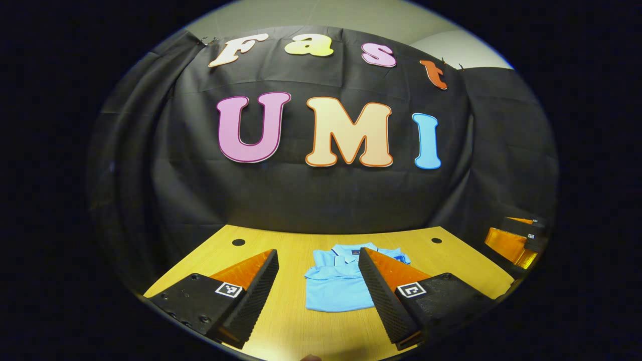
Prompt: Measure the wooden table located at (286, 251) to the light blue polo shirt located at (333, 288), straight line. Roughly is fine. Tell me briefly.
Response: roughly 23 centimetres

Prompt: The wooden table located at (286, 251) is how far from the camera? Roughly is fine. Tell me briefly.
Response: Close to 48 centimetres.

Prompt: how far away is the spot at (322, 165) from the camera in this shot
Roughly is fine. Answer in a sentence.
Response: I'd estimate 57 centimetres.

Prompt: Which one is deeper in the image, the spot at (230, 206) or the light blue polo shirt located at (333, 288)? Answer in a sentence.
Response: I think the spot at (230, 206).

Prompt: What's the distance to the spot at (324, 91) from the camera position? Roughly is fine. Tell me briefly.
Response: Approximately 54 centimetres.

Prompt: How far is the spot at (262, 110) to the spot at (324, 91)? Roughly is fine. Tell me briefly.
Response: ~26 centimetres

